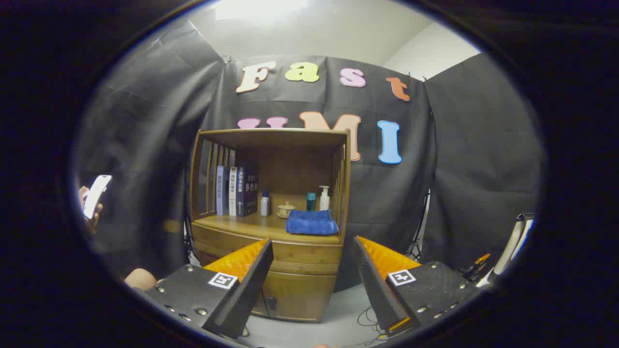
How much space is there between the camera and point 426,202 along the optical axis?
87.5cm

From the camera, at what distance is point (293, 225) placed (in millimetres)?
499

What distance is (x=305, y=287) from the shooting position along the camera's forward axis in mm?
440

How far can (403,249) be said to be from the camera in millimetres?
892

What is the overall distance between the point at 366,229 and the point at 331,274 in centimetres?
49.0

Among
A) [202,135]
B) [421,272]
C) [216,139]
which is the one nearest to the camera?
[421,272]

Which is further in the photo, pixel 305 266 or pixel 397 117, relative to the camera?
pixel 397 117

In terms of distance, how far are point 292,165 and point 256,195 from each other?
0.877 ft

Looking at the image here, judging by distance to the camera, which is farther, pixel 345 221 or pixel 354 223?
pixel 354 223

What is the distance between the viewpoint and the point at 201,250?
43.5cm

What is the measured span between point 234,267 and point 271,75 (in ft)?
3.848

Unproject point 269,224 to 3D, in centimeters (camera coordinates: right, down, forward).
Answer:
(-17.9, 20.2, 60.0)

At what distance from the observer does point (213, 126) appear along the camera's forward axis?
2.681ft

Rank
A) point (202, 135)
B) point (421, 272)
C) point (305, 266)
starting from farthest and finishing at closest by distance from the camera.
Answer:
point (202, 135), point (305, 266), point (421, 272)

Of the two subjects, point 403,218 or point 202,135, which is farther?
point 403,218

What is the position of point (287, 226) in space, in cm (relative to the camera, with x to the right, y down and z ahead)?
(-8.5, 17.8, 50.3)

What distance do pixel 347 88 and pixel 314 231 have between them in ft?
3.169

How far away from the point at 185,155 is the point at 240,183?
0.490 m

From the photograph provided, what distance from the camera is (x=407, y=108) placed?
2.783 feet

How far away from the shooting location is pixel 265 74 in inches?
31.86

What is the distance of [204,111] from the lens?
0.777m

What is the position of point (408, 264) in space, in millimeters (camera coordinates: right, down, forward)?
(68, 70, 83)

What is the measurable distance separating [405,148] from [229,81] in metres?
1.324
